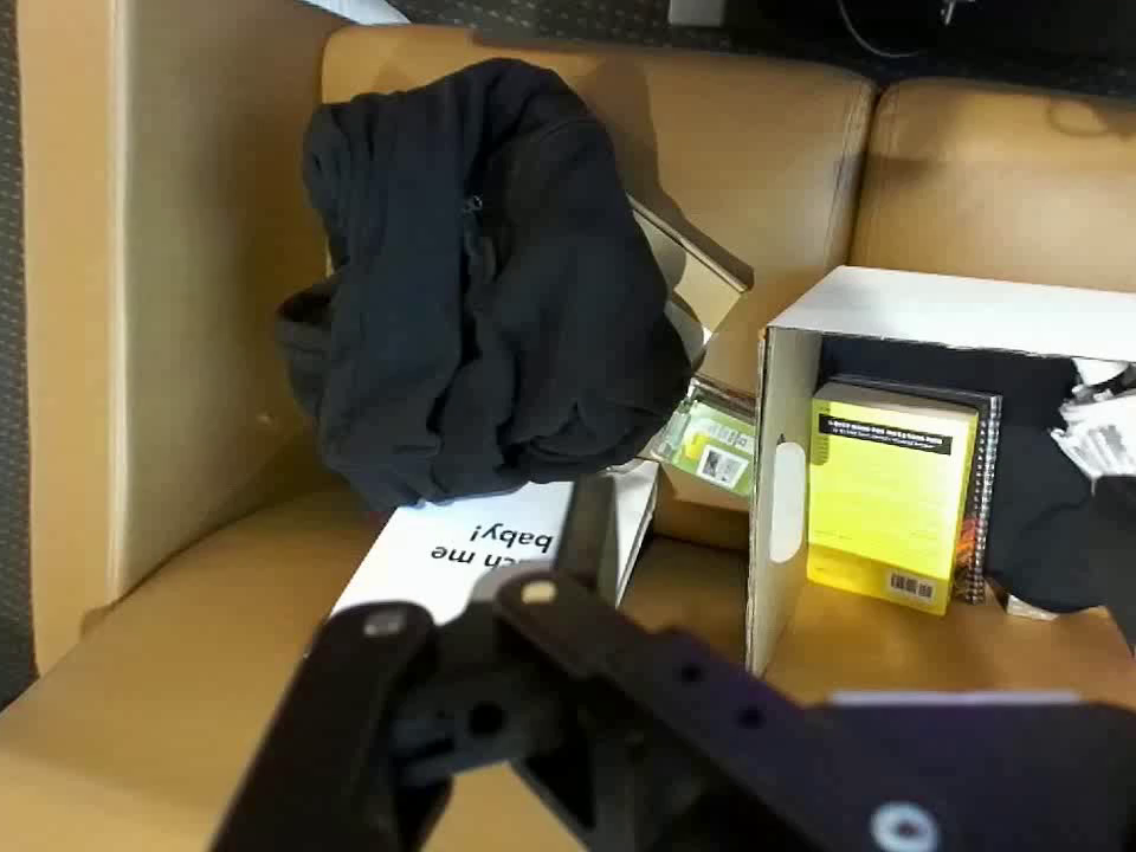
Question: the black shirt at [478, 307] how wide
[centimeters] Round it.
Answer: 35 cm

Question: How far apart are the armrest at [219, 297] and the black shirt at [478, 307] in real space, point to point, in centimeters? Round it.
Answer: 28 cm

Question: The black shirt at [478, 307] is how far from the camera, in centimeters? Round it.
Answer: 71 cm

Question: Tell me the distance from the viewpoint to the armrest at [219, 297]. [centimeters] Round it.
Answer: 81 cm

